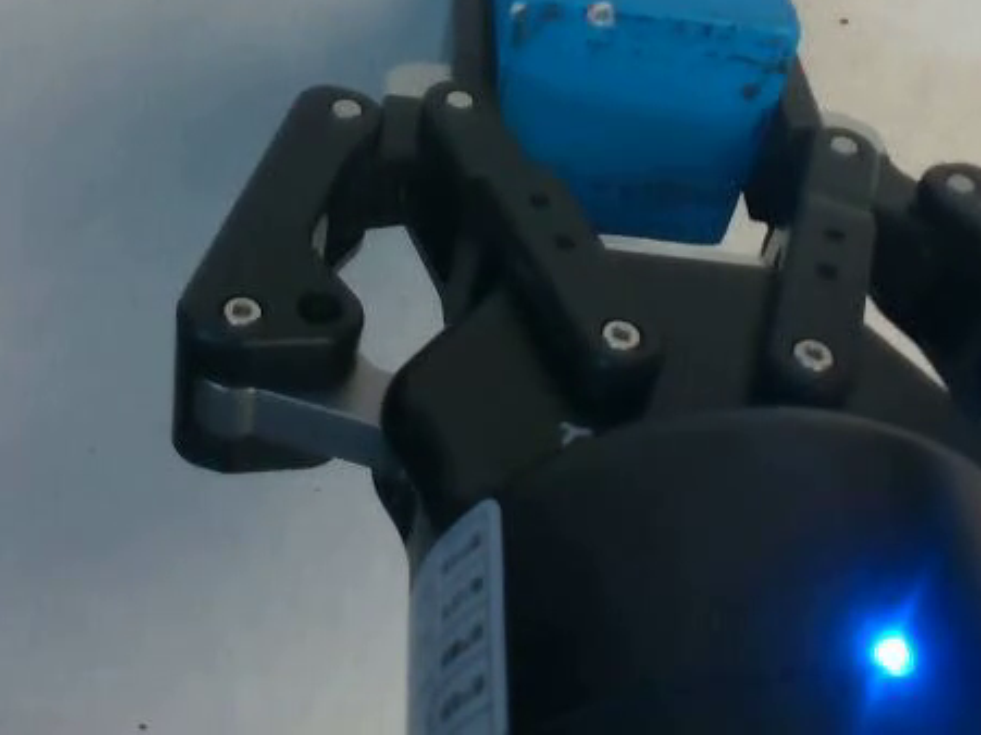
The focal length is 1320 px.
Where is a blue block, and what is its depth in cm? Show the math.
Pixel: (644, 22)
Edges: (497, 42), (784, 81)
Span in pixels = √((784 - 497)² + (81 - 42)²) = 290 px
Real span ≈ 4.7 cm
Depth = focal length × real span / span in pixels = 1320 × 4.7 / 290 = 21.4 cm
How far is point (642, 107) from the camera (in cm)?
22.1
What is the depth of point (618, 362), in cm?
14.1
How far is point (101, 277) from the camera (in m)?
0.327
